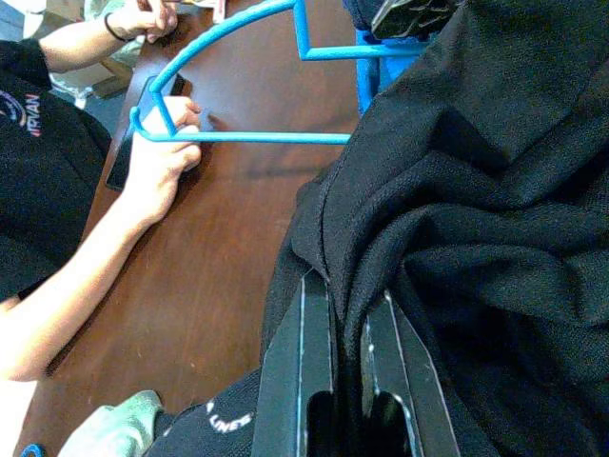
Q: If you measured from the camera, how much farther would pixel 116,377 be than pixel 358,228 in inches?
A: 12.2in
Q: depth from camera for pixel 329,310
Answer in inches.
A: 2.9in
Q: I'd like the distance from the camera to pixel 567,391. Answer in inches.
A: 4.2in
Q: Give an estimate of the distance between pixel 329,310 and pixel 567,391. Answer in inches.
A: 3.2in
